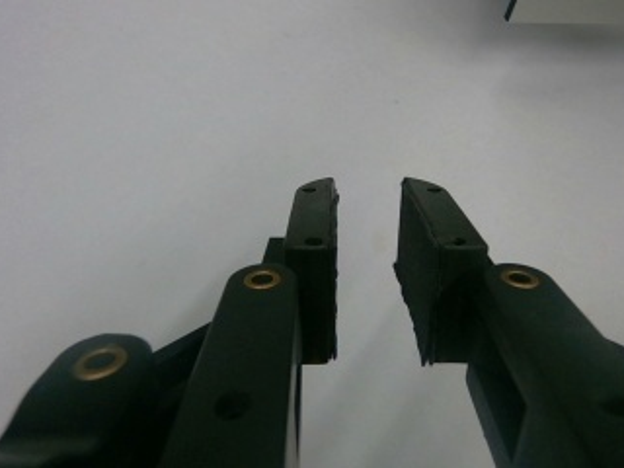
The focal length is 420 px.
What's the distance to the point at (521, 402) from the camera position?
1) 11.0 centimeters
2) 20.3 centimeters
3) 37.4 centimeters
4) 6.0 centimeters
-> 4
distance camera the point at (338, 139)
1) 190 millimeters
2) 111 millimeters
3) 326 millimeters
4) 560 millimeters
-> 1
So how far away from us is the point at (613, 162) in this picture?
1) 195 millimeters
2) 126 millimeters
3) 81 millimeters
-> 1
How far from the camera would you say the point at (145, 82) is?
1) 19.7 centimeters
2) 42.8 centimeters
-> 1
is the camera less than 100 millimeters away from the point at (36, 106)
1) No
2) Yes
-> 1
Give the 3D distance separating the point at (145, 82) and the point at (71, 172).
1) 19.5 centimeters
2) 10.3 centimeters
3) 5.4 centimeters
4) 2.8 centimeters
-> 3
